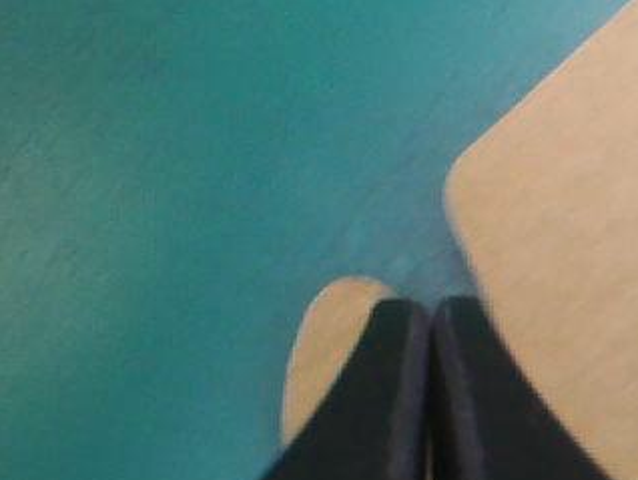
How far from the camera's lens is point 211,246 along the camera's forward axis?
40.4 centimetres

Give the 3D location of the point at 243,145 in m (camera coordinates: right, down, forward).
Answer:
(-0.031, -0.038, 0.407)

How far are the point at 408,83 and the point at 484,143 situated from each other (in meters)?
0.047

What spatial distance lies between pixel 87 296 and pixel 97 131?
0.221 ft

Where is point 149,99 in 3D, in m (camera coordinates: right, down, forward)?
(-0.071, -0.059, 0.419)

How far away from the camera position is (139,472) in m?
0.398

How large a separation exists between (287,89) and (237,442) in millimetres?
138

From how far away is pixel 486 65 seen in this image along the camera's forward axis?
15.34 inches

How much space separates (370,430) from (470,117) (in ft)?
1.015

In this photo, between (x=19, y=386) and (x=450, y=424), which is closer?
(x=450, y=424)

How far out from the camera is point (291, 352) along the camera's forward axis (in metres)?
0.390

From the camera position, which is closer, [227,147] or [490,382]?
[490,382]

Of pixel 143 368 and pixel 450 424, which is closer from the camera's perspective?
pixel 450 424

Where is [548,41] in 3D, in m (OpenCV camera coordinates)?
(0.092, -0.079, 0.386)

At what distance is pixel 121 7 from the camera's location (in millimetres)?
428

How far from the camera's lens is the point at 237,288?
0.399 m

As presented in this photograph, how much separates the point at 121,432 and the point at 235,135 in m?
0.122

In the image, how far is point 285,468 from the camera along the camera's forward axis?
0.280ft

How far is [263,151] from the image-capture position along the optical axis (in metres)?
0.404

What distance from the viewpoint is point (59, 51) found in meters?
0.431

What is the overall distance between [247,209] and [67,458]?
11.5 centimetres
